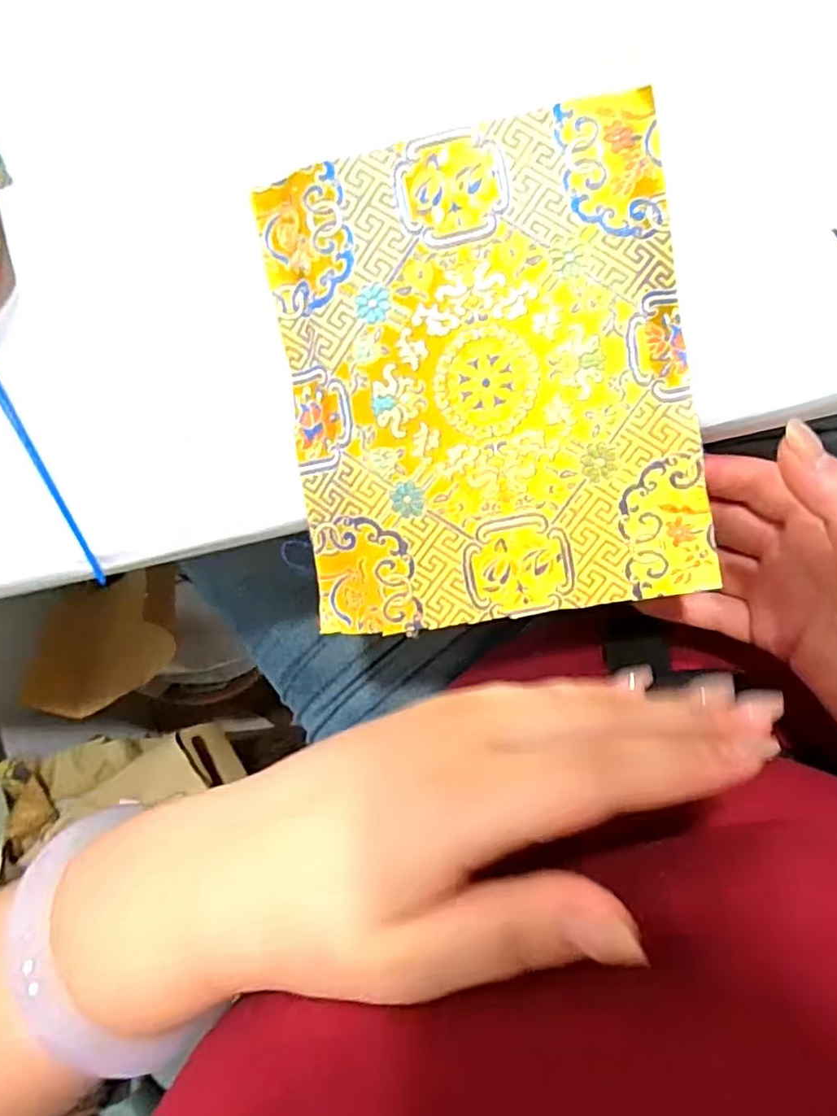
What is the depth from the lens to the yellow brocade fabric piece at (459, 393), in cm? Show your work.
Opposite edges: (452, 131), (532, 615)
Real size across the line of sight ~ 19.5 cm
Size in pixels = sqrt((532 - 452)**2 + (615 - 131)**2) = 491 px
Focal length ~ 630 px
Depth = focal length * real size / size in pixels = 630 * 19.5 / 491 = 25.0 cm
